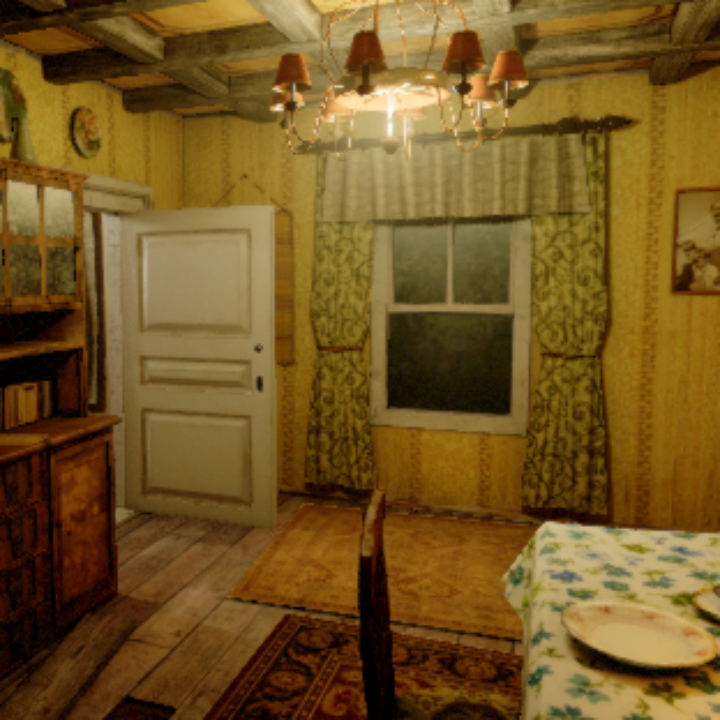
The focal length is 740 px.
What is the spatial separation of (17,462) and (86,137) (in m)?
2.26

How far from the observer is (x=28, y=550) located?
10.00ft

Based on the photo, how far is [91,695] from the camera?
2867mm

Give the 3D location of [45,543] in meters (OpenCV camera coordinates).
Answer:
(-1.43, 0.83, 3.14)

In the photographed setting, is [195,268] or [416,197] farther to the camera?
[416,197]

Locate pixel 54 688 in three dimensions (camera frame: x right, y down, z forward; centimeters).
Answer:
(-124, 132, 282)

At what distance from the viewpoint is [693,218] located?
4.88 m

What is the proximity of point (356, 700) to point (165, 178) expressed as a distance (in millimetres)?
3840

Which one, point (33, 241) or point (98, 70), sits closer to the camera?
point (33, 241)

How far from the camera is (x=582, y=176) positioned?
4822mm

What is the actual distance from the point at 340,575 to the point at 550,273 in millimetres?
2318

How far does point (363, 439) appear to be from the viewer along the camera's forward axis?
540cm

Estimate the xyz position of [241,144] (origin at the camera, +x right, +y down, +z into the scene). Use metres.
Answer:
(-0.93, -1.63, 5.47)

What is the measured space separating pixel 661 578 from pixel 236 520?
3.21m

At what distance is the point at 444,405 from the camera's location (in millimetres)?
5442

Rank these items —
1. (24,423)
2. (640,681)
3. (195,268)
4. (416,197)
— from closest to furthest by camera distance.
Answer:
(640,681) < (24,423) < (195,268) < (416,197)

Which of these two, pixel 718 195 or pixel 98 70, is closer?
pixel 98 70

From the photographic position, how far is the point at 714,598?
6.56 ft

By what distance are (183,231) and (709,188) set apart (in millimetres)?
3216

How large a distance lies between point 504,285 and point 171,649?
3.24 m

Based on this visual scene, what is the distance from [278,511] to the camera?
5.29m

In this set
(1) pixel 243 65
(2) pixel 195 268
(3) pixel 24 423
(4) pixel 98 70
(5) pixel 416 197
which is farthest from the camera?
(5) pixel 416 197

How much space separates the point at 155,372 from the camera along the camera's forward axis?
489 cm
